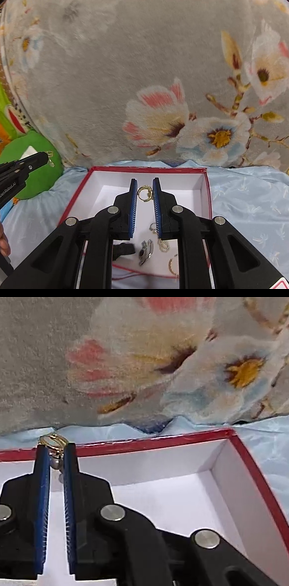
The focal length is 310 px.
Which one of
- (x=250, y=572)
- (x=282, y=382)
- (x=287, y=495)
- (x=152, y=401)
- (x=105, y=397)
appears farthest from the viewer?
(x=282, y=382)

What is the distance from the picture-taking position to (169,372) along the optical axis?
39.9 cm

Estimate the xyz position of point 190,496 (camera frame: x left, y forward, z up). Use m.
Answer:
(-0.069, 0.437, -0.080)

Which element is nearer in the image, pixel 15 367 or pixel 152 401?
pixel 15 367

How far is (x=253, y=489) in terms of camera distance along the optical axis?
37.8 cm

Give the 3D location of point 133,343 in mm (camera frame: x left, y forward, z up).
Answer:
(11, 339, 112)

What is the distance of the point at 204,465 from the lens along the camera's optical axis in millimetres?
457

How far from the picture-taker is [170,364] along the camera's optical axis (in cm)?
38.7

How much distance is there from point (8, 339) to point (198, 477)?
32.8 cm

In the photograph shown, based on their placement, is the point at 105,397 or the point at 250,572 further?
the point at 105,397

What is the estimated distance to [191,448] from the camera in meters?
0.412

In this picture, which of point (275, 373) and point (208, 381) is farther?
point (275, 373)

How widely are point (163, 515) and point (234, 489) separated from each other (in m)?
0.104

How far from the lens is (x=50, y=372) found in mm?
341

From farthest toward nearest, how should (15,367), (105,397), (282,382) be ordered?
(282,382) → (105,397) → (15,367)

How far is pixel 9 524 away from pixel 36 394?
0.321 metres

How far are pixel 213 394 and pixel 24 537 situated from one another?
422 mm

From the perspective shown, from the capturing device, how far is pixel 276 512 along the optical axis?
33.9cm

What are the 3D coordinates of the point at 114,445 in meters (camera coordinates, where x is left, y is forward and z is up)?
(0.035, 0.362, -0.004)

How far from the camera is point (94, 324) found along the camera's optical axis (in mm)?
303

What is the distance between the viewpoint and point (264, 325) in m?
0.377

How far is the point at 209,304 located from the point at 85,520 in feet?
1.040
